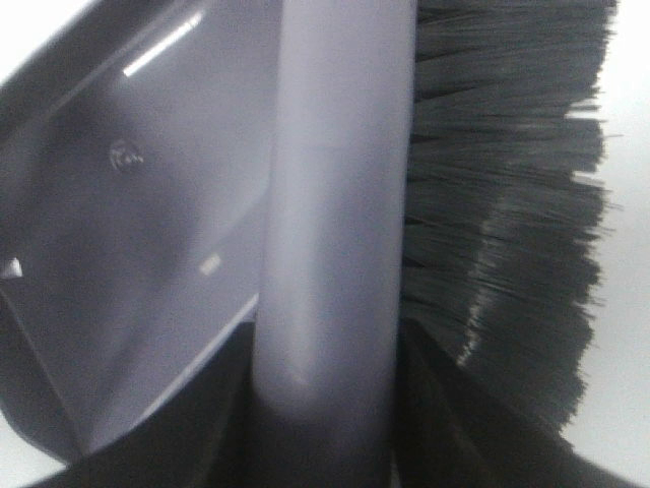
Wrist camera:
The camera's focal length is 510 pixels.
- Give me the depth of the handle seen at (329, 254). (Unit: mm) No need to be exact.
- roughly 94 millimeters
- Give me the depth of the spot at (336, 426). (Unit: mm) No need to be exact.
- roughly 89 millimeters
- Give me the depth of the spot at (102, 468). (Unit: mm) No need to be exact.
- roughly 64 millimeters
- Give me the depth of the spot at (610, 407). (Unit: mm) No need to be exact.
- roughly 134 millimeters
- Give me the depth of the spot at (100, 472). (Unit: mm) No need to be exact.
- roughly 62 millimeters
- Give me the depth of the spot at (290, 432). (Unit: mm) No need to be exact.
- roughly 89 millimeters
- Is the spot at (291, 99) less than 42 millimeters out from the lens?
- no
